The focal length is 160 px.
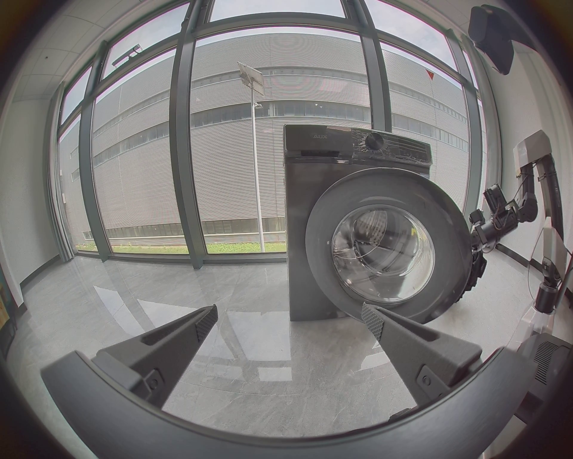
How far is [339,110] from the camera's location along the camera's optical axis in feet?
3.048

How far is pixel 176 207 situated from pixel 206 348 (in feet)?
3.605

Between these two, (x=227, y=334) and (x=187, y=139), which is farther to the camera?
(x=187, y=139)

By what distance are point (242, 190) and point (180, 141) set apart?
1.924ft

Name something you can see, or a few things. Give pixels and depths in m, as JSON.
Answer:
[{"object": "machine", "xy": [310, 196], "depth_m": 0.487}]

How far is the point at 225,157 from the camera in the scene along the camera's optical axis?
104.0 cm

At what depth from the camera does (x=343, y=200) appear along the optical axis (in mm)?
449

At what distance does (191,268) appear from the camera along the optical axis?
1.176 m

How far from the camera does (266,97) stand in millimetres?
892

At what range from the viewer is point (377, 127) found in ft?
2.990

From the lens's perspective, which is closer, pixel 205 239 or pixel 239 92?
pixel 239 92

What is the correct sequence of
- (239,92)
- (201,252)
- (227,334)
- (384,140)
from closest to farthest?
1. (384,140)
2. (227,334)
3. (239,92)
4. (201,252)

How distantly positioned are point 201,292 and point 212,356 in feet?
1.561

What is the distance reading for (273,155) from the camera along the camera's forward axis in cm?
104.6

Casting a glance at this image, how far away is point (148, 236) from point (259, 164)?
1.304 metres

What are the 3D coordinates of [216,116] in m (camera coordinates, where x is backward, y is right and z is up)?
(-0.929, -0.514, 0.831)

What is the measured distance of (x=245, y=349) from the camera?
56.3cm

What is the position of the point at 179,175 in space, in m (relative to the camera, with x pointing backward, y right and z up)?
(-0.913, -0.743, 0.376)
